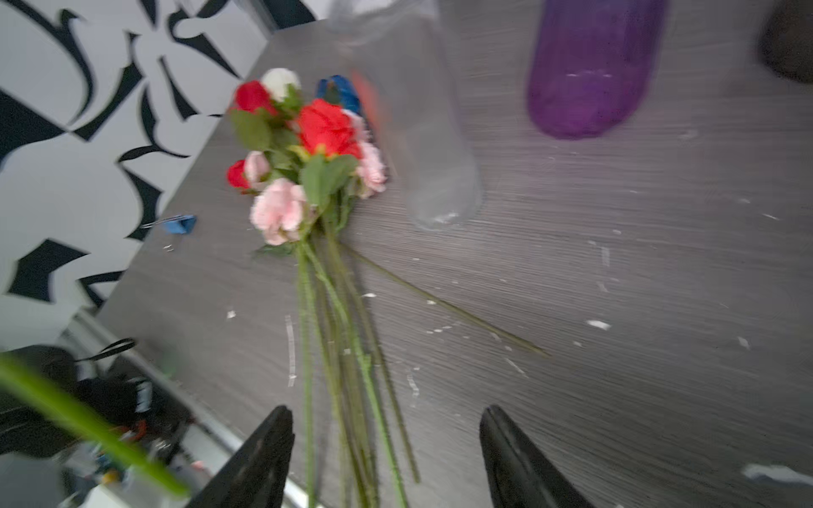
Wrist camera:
(1) Suppose you stand behind the camera facing the same way. Which shoulder, left or right, is the pink ruffled bloom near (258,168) closer to?
a: right b: left
Solution: b
(2) Which way, right or left, should a helper shove the pink ruffled bloom, as seen by the camera, so the gap between it and the gripper grows?
a: right b: left
Solution: b
